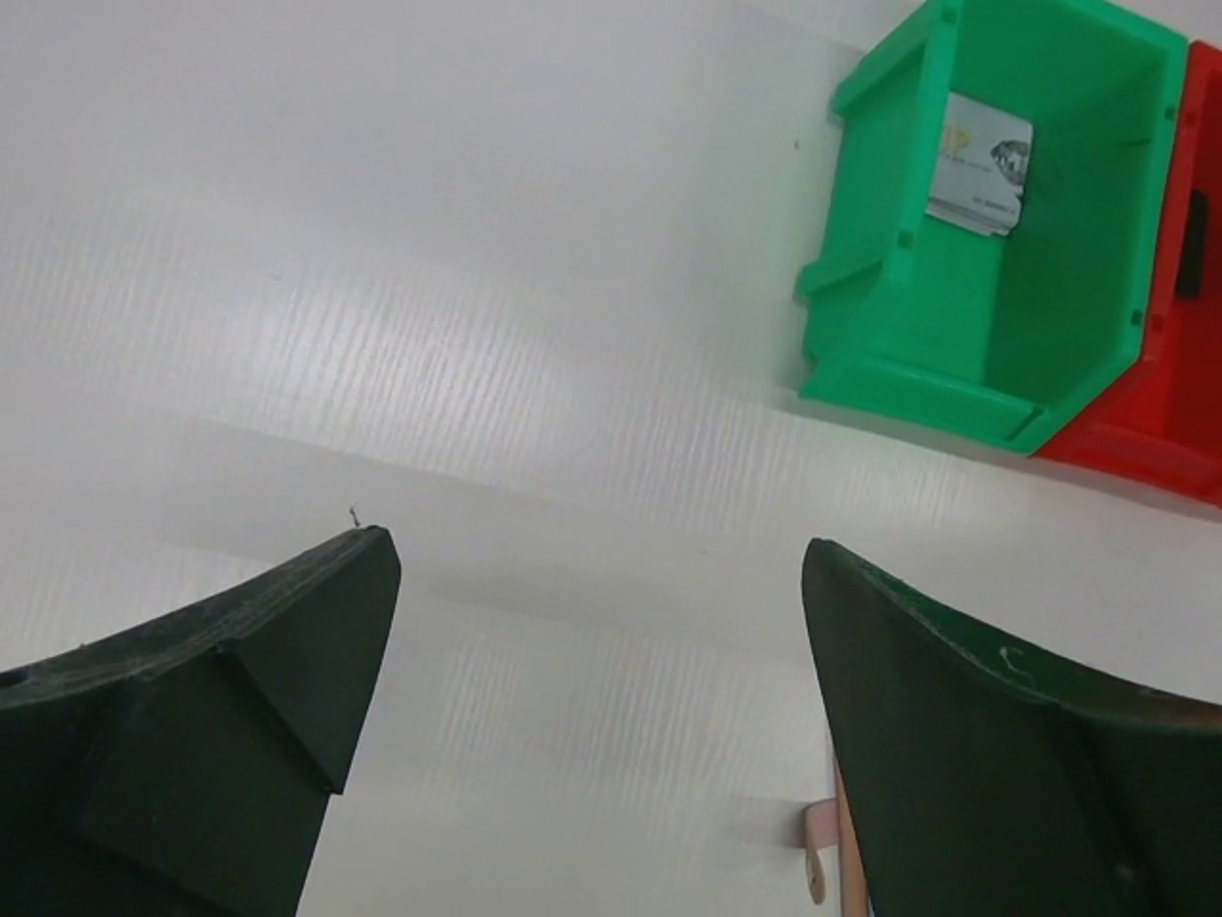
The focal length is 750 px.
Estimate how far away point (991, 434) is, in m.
0.340
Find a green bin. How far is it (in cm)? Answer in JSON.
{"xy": [961, 333], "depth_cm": 37.0}
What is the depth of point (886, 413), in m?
0.335
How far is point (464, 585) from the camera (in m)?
0.310
